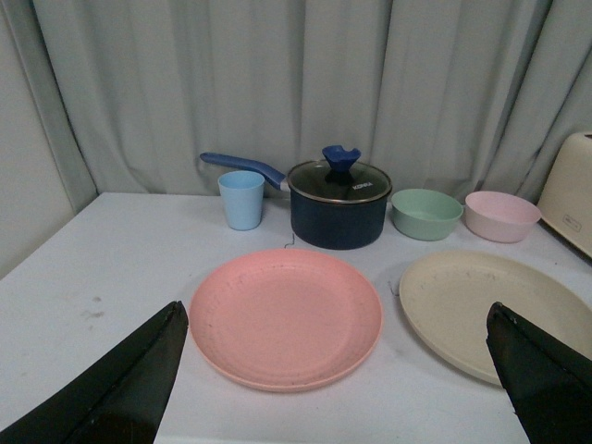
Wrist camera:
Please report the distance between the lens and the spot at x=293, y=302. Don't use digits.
Forty-eight centimetres

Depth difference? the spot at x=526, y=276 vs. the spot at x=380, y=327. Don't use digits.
Ten centimetres

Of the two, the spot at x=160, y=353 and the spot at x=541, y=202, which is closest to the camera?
The spot at x=160, y=353

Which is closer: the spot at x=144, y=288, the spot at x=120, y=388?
The spot at x=120, y=388

